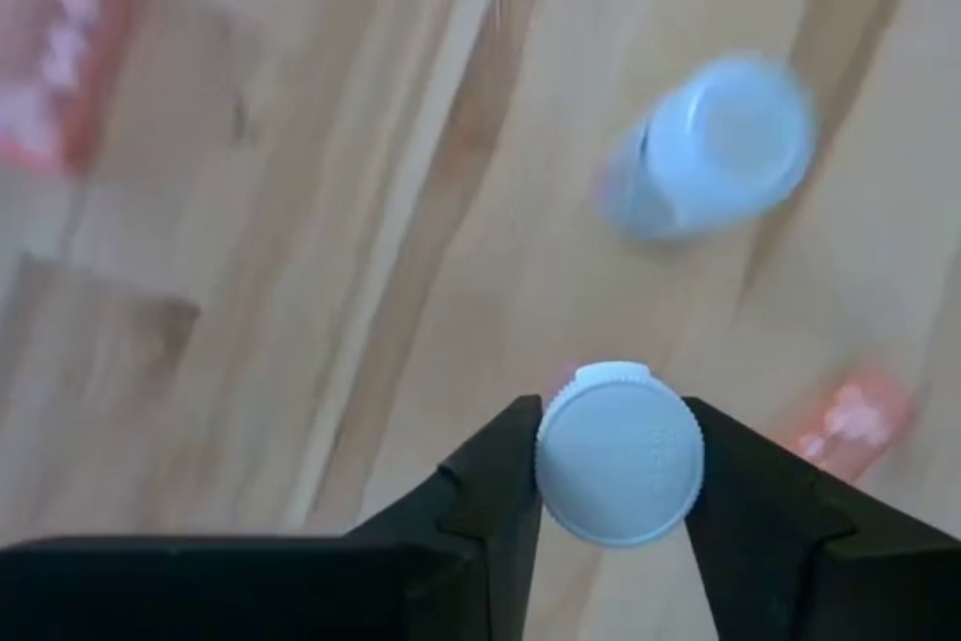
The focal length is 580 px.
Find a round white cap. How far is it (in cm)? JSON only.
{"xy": [620, 451], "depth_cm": 8.5}
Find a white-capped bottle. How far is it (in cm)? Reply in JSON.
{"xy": [716, 145], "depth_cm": 11.7}
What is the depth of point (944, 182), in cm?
20.1
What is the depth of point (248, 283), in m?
0.160
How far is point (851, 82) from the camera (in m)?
0.192
